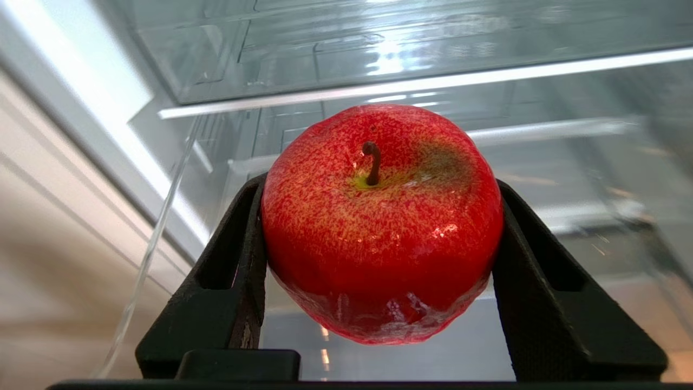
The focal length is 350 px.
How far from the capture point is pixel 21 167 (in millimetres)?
317

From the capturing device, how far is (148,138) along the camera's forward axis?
30.5 centimetres

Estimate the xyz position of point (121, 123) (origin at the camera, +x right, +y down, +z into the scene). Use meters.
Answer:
(-0.186, -0.059, 0.285)

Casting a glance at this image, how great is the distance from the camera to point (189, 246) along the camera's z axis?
40.6cm

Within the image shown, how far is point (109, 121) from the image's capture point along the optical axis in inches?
11.04

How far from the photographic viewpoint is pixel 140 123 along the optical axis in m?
0.297

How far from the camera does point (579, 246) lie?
15.08 inches

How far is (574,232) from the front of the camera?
1.262 feet

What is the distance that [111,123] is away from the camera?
0.925ft

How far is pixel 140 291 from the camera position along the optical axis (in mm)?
521

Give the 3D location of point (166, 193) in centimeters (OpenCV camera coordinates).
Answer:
(-18.1, -0.2, 34.8)

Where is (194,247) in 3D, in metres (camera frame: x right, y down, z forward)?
(-0.181, 0.062, 0.410)
